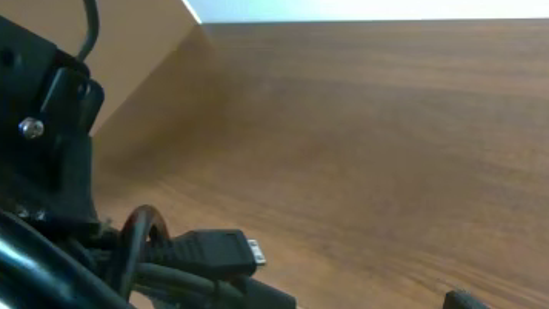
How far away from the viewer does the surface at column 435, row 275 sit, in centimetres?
About 49.7 centimetres.
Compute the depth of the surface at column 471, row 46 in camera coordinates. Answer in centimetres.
About 68.9 centimetres.
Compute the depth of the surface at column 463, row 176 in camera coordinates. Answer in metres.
About 0.559 metres.
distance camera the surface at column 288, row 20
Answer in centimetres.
About 98.1 centimetres.
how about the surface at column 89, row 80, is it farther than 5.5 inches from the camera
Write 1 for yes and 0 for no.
1
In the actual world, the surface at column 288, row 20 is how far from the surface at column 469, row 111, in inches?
About 18.6 inches.
